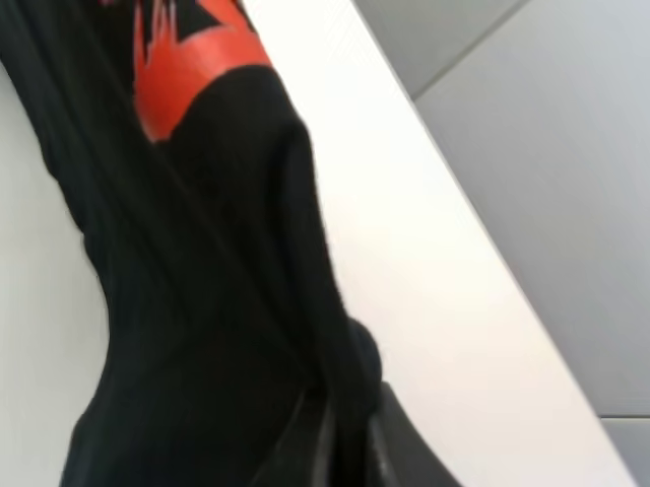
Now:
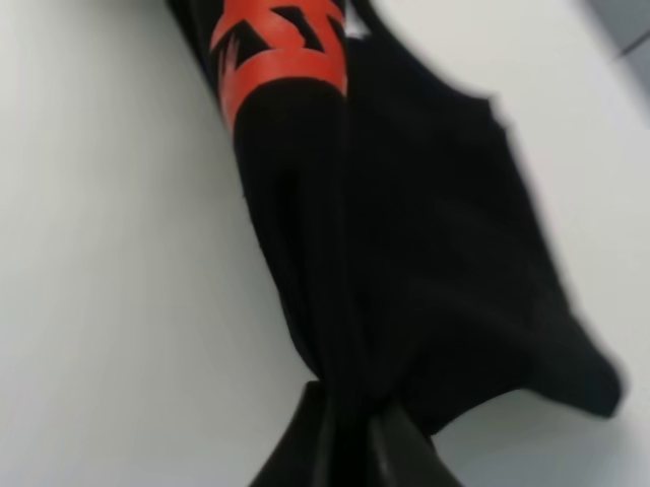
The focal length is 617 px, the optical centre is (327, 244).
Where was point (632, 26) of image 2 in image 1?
[430, 59]
